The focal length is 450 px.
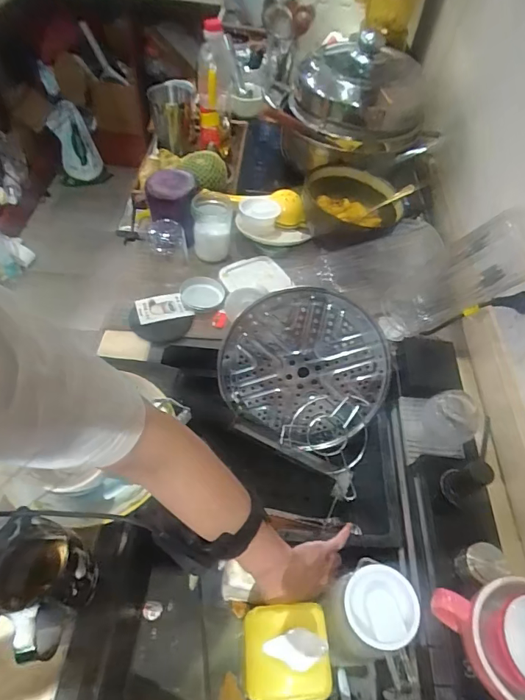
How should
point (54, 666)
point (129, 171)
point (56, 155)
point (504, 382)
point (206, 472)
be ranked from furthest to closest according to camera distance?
point (129, 171)
point (56, 155)
point (504, 382)
point (54, 666)
point (206, 472)

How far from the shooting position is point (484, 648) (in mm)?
383

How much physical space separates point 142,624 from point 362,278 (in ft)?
1.889

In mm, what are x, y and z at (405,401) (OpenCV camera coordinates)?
(197, 70, 616)

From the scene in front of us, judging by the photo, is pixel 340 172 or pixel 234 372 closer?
pixel 234 372

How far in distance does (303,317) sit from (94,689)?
0.486 metres

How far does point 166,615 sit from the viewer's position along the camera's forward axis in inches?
24.05

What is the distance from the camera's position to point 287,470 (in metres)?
0.665

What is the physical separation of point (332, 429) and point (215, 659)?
350 millimetres

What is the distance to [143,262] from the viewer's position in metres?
0.714

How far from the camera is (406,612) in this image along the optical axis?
439mm

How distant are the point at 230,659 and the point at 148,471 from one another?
1.429 ft

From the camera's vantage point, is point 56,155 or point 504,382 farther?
point 56,155

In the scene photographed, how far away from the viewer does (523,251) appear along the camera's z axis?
54.9cm

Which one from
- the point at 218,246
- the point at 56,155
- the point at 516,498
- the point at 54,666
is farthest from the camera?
the point at 56,155

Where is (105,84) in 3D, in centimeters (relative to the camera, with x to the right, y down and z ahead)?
(-61.6, -104.1, 176.0)

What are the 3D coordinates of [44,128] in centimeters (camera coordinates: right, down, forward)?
(-81.2, -82.6, 166.9)

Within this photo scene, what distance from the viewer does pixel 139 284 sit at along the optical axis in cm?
68.9

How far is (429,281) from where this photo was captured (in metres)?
0.622

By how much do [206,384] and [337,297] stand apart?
24.0 cm

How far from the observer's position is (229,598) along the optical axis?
0.628m

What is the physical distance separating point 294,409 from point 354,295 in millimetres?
195

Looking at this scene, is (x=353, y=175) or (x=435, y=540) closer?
(x=435, y=540)
